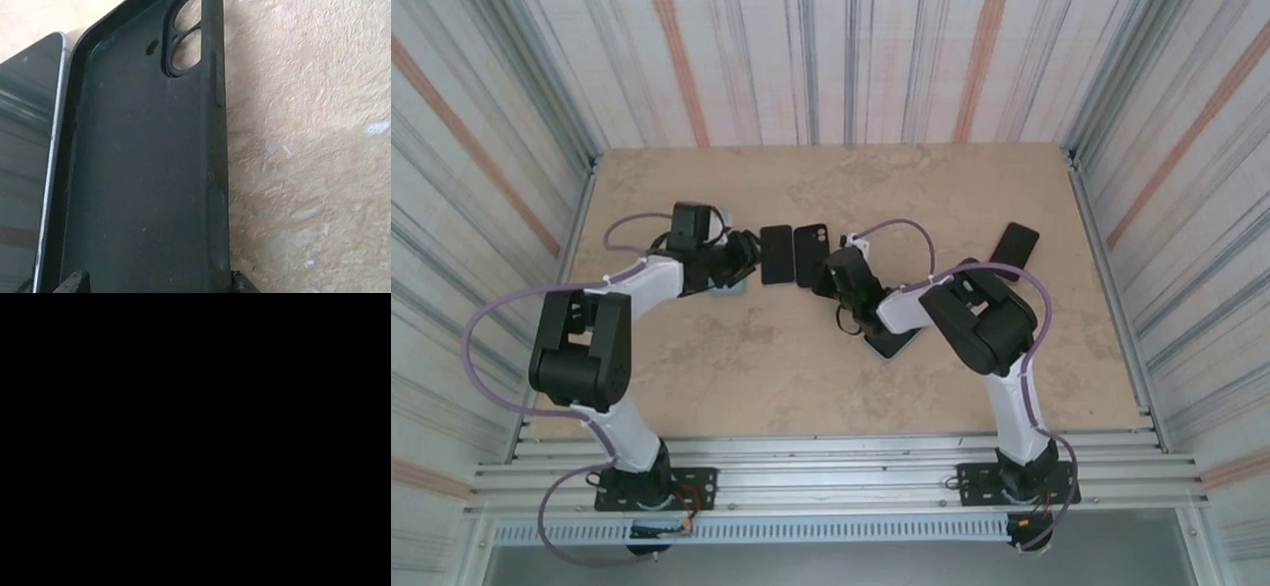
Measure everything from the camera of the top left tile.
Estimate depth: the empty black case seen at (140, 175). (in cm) 12.2 cm, roughly.
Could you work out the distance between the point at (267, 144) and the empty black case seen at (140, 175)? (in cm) Somewhere around 4.1 cm.
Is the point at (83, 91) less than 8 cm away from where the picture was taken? no
